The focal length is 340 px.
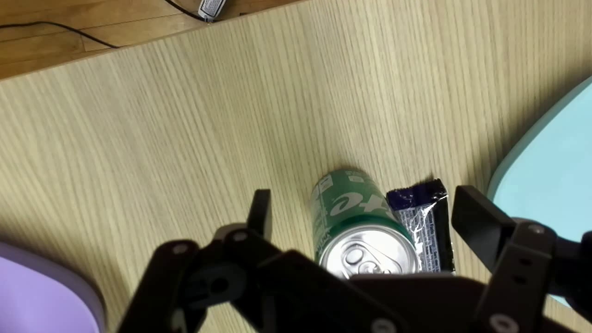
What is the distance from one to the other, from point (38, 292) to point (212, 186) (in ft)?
0.599

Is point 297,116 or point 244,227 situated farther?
point 297,116

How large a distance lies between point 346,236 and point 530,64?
8.08 inches

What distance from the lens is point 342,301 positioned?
0.076 meters

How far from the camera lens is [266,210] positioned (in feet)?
0.446

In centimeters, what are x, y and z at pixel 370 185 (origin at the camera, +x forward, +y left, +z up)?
(23.8, -5.0, -1.6)

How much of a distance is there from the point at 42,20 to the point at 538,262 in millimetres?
1179

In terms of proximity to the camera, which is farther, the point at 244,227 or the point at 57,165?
the point at 57,165

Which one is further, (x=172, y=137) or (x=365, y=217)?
(x=172, y=137)

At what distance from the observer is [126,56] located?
0.247m

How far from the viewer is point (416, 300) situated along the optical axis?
85 millimetres

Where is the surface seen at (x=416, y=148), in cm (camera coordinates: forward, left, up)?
(27.2, -9.4, 1.1)

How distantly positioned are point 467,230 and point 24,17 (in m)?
1.179

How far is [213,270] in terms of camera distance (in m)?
0.103

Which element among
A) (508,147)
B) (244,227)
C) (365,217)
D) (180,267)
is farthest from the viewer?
(508,147)

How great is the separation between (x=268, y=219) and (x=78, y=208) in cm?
21.8

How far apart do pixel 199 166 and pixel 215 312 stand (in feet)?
0.455

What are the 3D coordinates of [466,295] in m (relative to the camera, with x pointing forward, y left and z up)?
(0.086, -0.043, -0.034)

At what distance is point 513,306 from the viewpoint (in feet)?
0.237

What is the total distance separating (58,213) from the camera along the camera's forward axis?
278 mm

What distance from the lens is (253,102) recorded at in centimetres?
25.8

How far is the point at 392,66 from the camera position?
25.4 centimetres

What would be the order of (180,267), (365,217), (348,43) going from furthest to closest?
(348,43) > (365,217) > (180,267)
